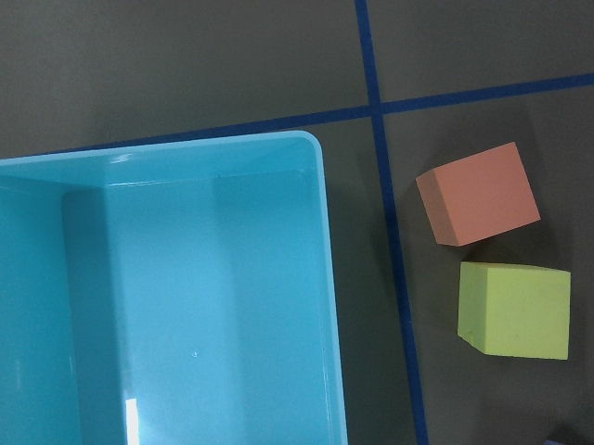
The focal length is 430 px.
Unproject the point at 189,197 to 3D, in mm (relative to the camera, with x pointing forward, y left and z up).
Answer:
(375, 93, 24)

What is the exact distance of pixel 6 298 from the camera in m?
0.314

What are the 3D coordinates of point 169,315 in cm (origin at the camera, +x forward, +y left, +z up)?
(37.5, 11.1, -8.0)

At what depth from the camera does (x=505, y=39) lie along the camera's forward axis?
14.58 inches

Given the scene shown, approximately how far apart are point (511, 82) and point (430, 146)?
89 millimetres

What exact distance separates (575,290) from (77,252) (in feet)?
1.417

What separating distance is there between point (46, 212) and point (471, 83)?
378mm

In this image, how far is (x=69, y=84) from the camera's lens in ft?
1.254

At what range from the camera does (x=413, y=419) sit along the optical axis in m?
0.371

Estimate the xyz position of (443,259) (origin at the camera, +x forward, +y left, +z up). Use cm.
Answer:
(37.1, -12.6, -3.0)

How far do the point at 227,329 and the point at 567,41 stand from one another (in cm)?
38.5

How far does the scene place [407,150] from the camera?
37.2cm

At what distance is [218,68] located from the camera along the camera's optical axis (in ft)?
1.240

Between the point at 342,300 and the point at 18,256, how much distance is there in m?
0.259

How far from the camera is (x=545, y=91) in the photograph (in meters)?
0.369

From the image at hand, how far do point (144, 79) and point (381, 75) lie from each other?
0.684ft

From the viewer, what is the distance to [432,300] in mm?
371

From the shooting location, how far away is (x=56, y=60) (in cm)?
38.3
